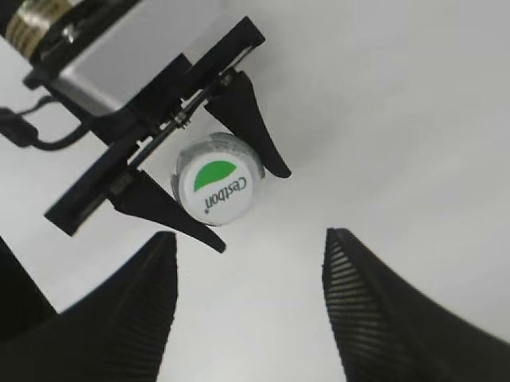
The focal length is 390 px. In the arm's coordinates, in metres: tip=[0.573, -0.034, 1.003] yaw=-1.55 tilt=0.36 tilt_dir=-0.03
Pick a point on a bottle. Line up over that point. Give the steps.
Bottle: at (218, 174)
Where the gripper would land: (244, 187)
Gap right in the picture ≈ -0.014 m
Gap up in the picture ≈ 0.023 m
Picture right, in the arm's axes = (cos(yaw), sin(yaw)) = (cos(-1.55), sin(-1.55)) = (0.021, -1.000)
Picture up, in the arm's axes = (-sin(yaw), cos(yaw)) = (1.000, 0.021)
Move = gap right × picture right + gap up × picture up = -0.014 × (0.021, -1.000) + 0.023 × (1.000, 0.021) = (0.023, 0.014) m
New position = tip + move = (0.573, -0.034) + (0.023, 0.014) = (0.596, -0.020) m
Length of the move = √(0.023² + 0.014²) = 0.027 m
Lined up already (within 0.02 m)? 0.027 ≥ 0.02, so no
